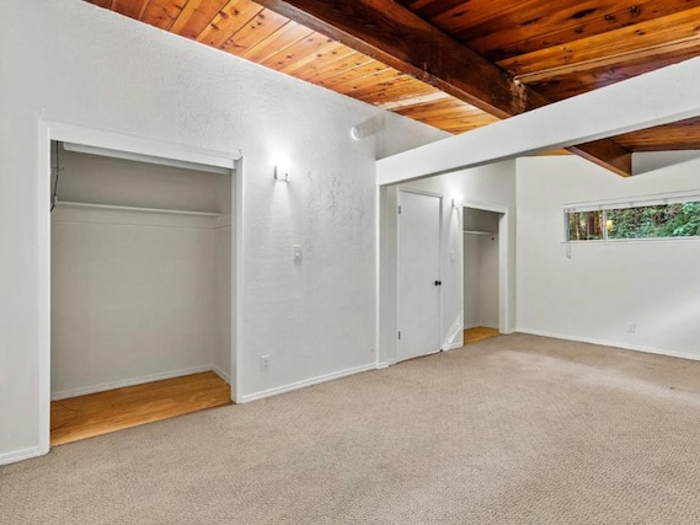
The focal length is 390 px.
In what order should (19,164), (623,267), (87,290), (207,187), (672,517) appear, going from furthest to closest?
(623,267) > (207,187) > (87,290) > (19,164) > (672,517)

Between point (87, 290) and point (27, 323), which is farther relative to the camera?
point (87, 290)

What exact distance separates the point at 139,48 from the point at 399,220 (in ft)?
9.44

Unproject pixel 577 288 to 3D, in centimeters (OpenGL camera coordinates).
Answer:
(339, -38, -571)

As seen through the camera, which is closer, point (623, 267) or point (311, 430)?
point (311, 430)

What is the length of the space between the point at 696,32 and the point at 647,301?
3758 millimetres

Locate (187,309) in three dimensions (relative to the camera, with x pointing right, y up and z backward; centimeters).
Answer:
(-172, -50, -420)

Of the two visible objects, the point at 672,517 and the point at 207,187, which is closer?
the point at 672,517

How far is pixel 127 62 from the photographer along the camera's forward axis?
2746 mm

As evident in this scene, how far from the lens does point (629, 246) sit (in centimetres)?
519

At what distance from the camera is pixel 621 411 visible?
303 centimetres

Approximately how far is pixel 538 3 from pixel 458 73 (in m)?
0.67

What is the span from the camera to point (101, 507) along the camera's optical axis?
1931 mm

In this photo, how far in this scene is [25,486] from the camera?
6.95 ft

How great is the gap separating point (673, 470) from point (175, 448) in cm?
296

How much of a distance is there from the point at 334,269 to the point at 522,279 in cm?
394

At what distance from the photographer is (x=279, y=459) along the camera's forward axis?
236cm

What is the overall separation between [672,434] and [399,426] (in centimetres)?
186

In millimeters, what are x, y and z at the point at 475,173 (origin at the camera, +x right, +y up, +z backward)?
(1847, 1300, -5688)

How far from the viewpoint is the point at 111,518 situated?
185cm

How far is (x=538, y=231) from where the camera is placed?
6.20 m

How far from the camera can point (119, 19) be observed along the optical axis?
2.71 meters

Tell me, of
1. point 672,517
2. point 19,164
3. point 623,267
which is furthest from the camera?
point 623,267
